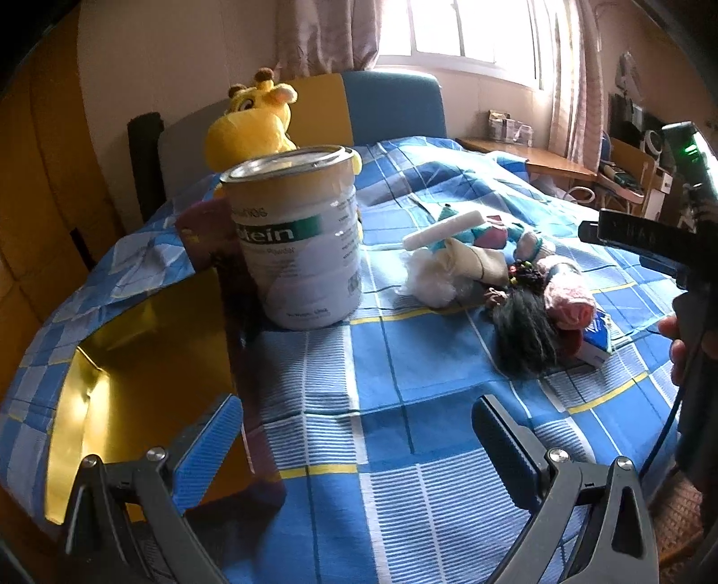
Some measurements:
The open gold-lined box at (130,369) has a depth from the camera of 0.265 m.
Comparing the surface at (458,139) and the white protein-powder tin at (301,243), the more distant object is the surface at (458,139).
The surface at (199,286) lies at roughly 0.299 m from the camera.
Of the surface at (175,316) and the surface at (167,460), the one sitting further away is the surface at (175,316).
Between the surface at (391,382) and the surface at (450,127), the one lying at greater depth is the surface at (450,127).
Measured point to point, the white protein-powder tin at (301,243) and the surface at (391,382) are 0.140 m apart.
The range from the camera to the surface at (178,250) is 0.488 m.
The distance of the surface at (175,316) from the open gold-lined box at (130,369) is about 0.098 m.
